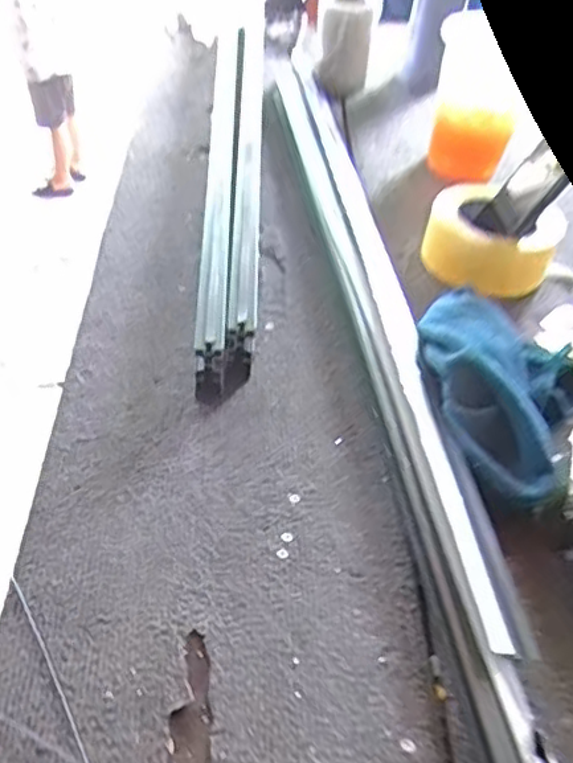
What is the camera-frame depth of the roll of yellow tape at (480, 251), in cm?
71.1
